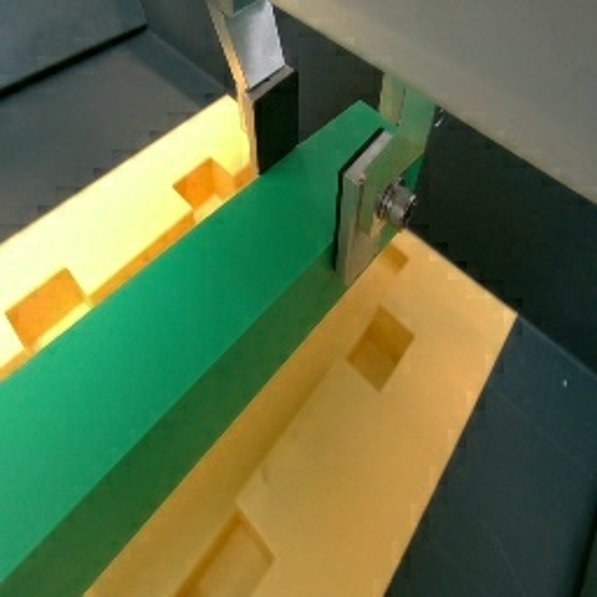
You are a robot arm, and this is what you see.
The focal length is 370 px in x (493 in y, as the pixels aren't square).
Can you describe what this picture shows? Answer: A gripper's metal fingers are on either side of the end of a long green block, which sits over a yellow piece with square cutouts against a dark surface.
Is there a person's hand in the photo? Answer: No, there is no hand in view.
distance from camera to the board @ (385, 458) (metres)? Roughly is fine. Digits only. Answer: 0.15
If you measured from the camera, would the point at (145, 157) or the point at (299, 474) be closer? Answer: point at (299, 474)
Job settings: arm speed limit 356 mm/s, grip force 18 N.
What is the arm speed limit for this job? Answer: The arm speed limit is 356 mm/s.
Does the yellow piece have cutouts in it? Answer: Yes, it does.
